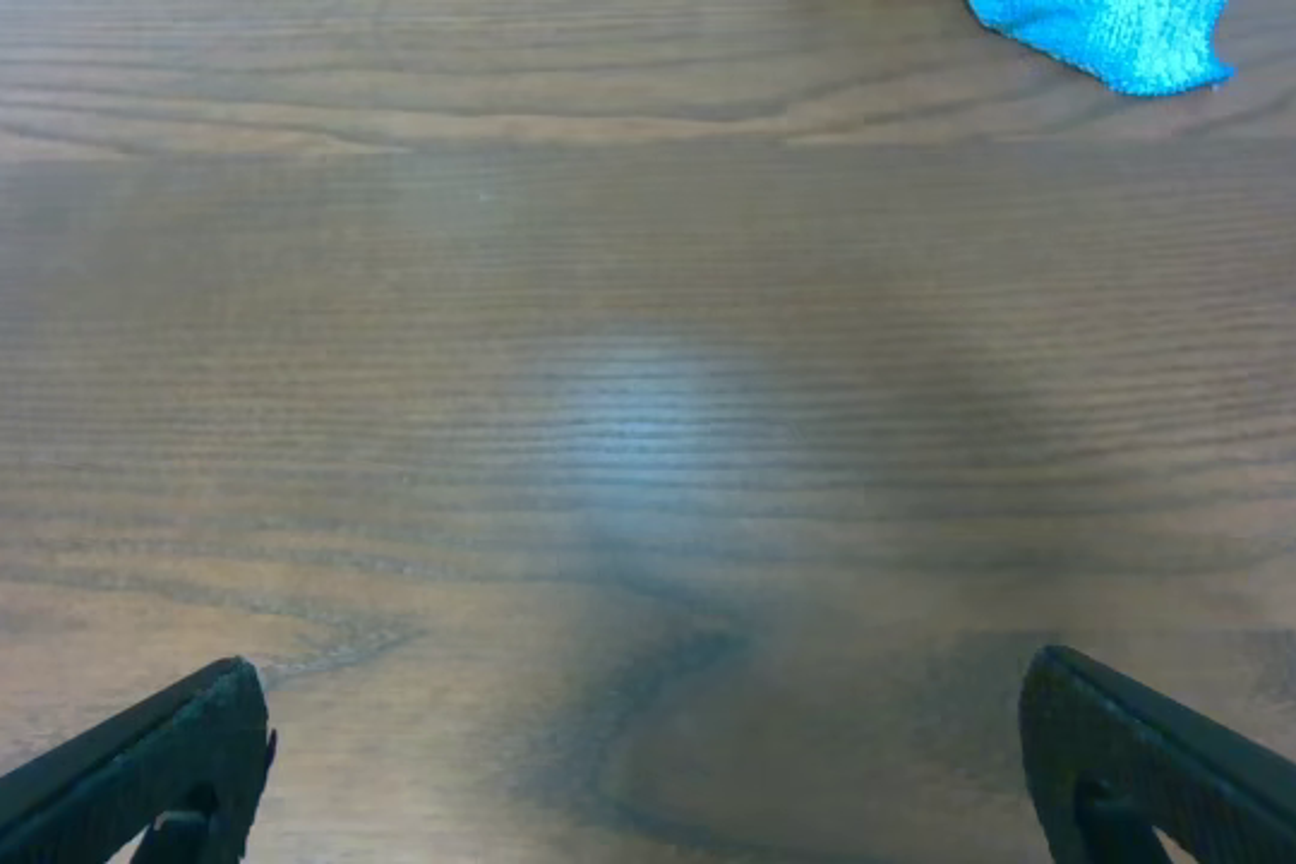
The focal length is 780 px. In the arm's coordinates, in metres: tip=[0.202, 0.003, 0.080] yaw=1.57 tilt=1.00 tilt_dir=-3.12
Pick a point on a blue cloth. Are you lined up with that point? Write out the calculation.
Blue cloth: pixel (1138, 44)
Where the gripper would land if lowered straight down: (640, 809)
Error right in the image ≈ 0.184 m
Error up in the image ≈ 0.252 m
Image right, in the arm's axes = (cos(yaw), sin(yaw)) = (cos(1.57), sin(1.57)) = (0.001, 1.000)
Image up, in the arm's axes = (-sin(yaw), cos(yaw)) = (-1.000, 0.001)
Move = error right · image right + error up · image up = 0.184 · (0.001, 1.000) + 0.252 · (-1.000, 0.001) = (-0.252, 0.184) m
Goal = tip + move = (0.202, 0.003) + (-0.252, 0.184) = (-0.050, 0.187) m
Distance to move = √((-0.252)² + 0.184²) = 0.312 m
Lined up (within 0.02 m)? 0.312 ≥ 0.02, so no
